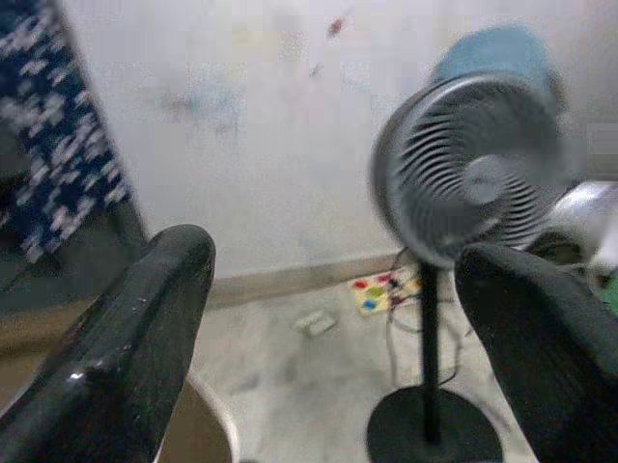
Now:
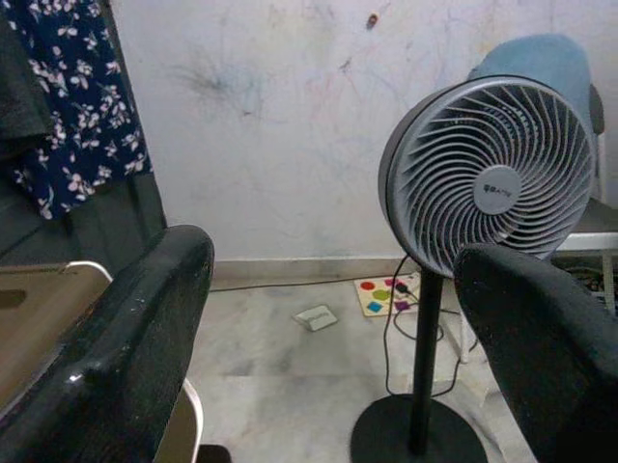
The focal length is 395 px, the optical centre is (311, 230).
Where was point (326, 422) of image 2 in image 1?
[340, 424]
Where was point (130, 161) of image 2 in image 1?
[110, 190]
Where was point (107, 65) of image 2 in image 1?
[78, 96]
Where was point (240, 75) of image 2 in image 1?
[212, 92]
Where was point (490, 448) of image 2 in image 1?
[500, 427]
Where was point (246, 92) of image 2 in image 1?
[219, 108]
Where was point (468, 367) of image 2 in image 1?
[468, 351]
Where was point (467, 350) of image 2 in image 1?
[464, 335]
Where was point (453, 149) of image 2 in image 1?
[440, 147]
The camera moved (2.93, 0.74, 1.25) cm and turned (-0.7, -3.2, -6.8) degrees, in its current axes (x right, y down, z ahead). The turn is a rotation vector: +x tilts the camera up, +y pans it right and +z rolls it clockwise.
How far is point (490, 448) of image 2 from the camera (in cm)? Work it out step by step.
Same point in image 1: (500, 427)
Lens distortion: small
Without the rotation = (500, 427) rotated by (0.7, 3.2, 6.8) degrees = (501, 449)
Disparity in x = 501 - 490 = 11 px
Pixels from centre = 501 - 311 = 190 px
Depth = (focal length * move right - pixels from centre * move ahead) / disparity = (395 * 2.93 - 190 * 1.25) / 11 = (1157.35 - 237.5) / 11 = 919.85 / 11 = 83.6 cm
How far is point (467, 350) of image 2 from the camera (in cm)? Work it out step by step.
Same point in image 1: (464, 335)
Lens distortion: small
Without the rotation = (464, 335) rotated by (0.7, 3.2, 6.8) degrees = (476, 351)
Disparity in x = 476 - 467 = 9 px, too small to triangulate
Estimated depth: about 105.5 cm
